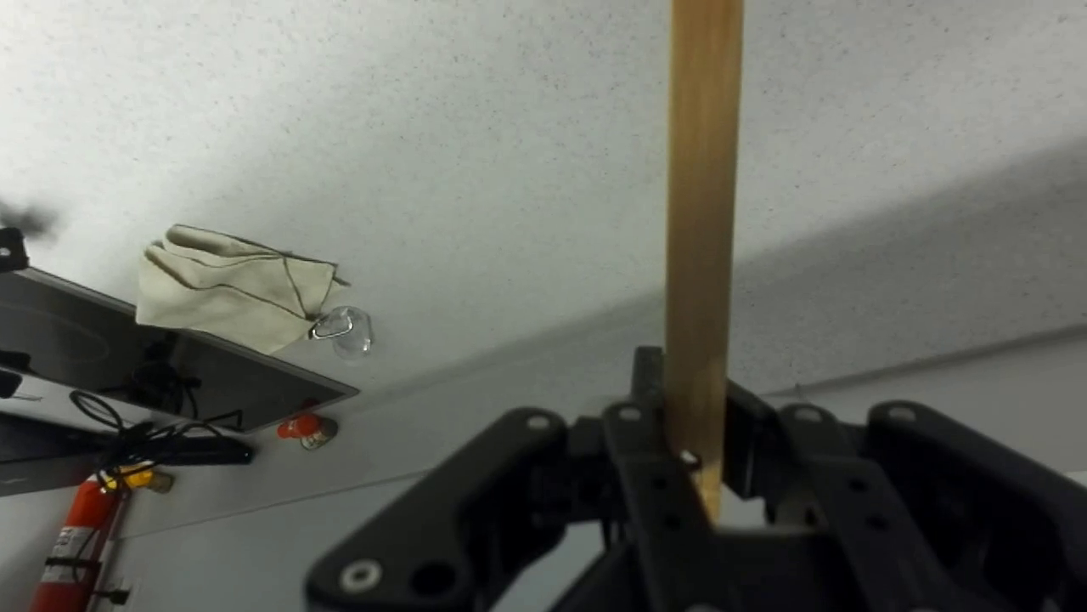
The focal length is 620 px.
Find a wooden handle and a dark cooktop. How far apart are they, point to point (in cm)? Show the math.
Wooden handle: at (703, 212), depth ≈ 11.5 cm
Dark cooktop: at (170, 348), depth ≈ 71.8 cm
Offset in the image plane ≈ 46.6 cm
Depth offset = 71.8 - 11.5 = 60.3 cm
Distance = sqrt(offset in the image plane^2 + depth offset^2) = sqrt(46.6^2 + 60.3^2) = 76.2 cm
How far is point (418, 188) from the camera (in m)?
0.458
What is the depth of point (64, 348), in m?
0.729
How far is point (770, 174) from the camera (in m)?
0.429
